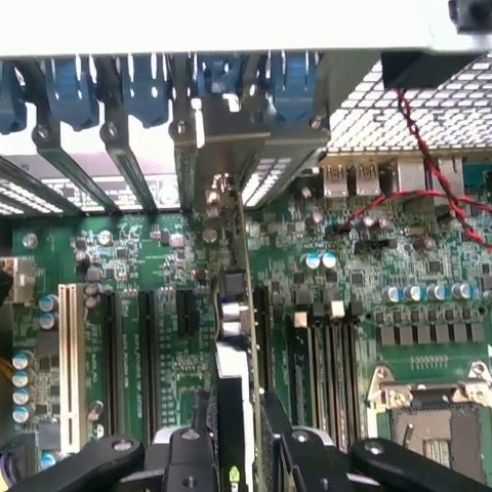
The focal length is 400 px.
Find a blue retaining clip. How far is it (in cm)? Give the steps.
Pixel: (73, 86)
Edge pixels: (49, 97), (93, 89)
Span in the image = sqrt((93 - 49)^2 + (97 - 89)^2) = 45 px
True span ≈ 1.2 cm
Distance = focal length * true span / span in the image = 400 * 1.2 / 45 = 10.7 cm
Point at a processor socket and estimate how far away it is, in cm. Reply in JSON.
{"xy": [436, 411], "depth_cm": 22.2}
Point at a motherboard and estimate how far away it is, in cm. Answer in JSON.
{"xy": [145, 267], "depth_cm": 22.5}
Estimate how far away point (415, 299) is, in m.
0.22
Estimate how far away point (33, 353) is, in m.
0.22
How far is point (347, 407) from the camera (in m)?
0.22
